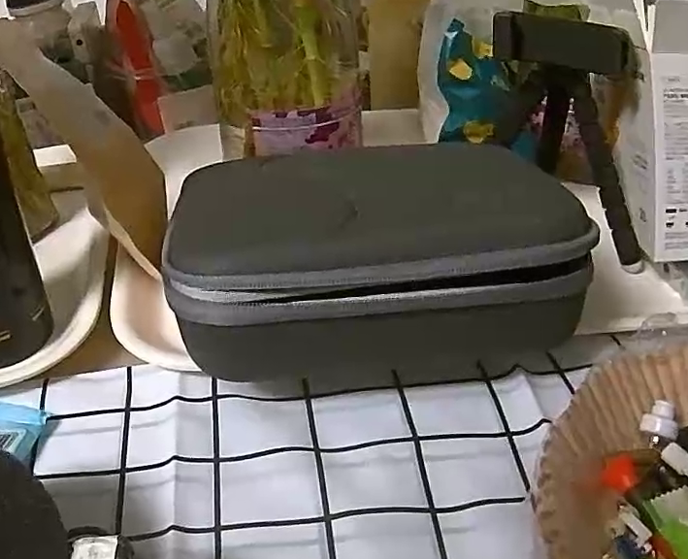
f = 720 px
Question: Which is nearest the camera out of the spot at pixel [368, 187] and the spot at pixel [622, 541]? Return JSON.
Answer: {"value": "spot at pixel [622, 541]"}

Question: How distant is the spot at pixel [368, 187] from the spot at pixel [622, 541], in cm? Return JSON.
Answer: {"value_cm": 21.1}

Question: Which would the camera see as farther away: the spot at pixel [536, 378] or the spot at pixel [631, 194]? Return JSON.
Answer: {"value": "spot at pixel [631, 194]"}

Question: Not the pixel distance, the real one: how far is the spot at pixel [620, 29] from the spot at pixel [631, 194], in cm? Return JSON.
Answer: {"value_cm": 10.9}

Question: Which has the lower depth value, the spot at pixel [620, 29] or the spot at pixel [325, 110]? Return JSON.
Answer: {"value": "spot at pixel [620, 29]"}

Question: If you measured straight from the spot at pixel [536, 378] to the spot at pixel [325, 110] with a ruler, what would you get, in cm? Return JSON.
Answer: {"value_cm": 23.4}

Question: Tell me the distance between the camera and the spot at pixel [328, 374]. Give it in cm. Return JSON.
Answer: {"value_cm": 34.1}

